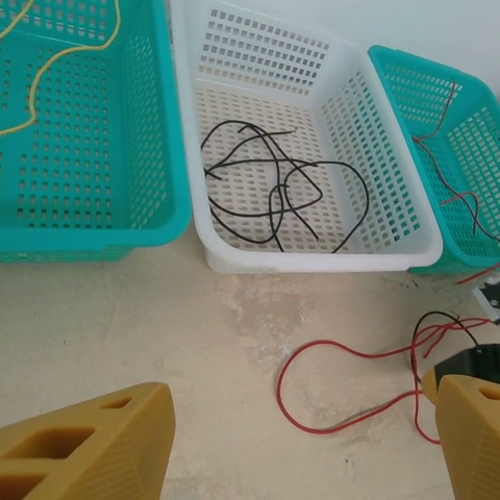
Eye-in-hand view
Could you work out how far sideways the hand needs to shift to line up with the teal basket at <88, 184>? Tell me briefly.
I'd say 21 centimetres to the left.
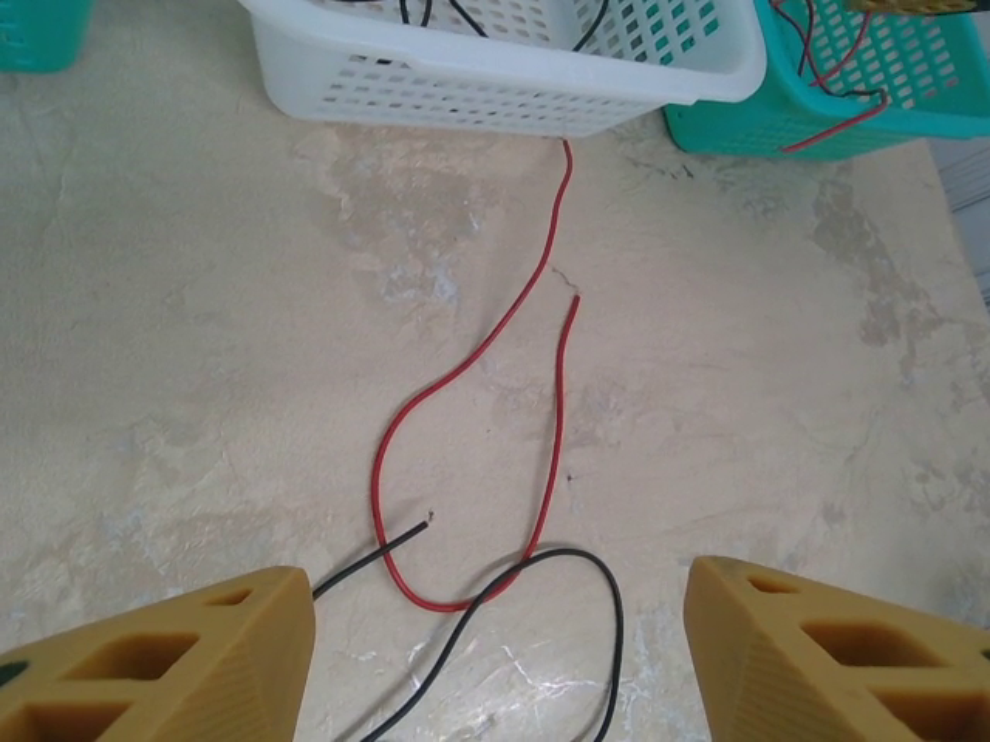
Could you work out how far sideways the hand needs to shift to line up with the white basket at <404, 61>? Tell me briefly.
I'd say 3 centimetres to the left.
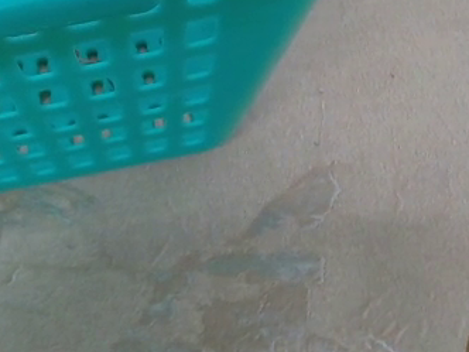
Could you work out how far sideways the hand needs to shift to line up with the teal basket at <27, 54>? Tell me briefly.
I'd say 3 centimetres to the left.
